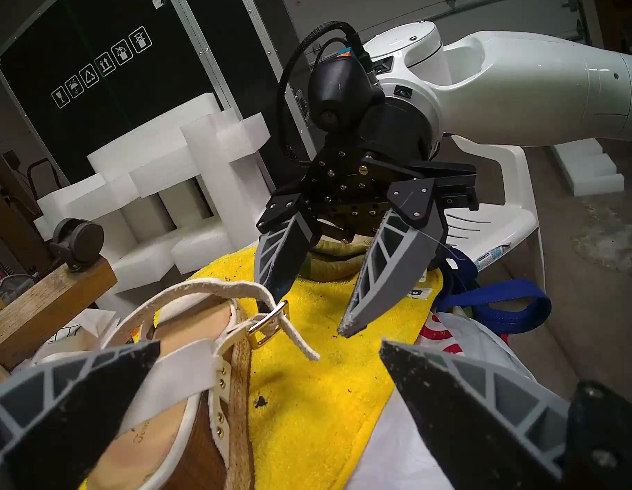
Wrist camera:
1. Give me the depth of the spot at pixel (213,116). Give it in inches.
It's roughly 34.1 inches from the lens.
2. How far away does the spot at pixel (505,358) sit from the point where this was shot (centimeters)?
Approximately 22.1 centimeters.
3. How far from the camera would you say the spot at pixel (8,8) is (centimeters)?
204.7 centimeters from the camera.
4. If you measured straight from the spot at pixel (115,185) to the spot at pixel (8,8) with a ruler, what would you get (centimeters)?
Roughly 290.8 centimeters.
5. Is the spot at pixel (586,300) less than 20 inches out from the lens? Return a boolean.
false
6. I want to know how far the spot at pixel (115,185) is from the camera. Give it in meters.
Close to 0.941 meters.
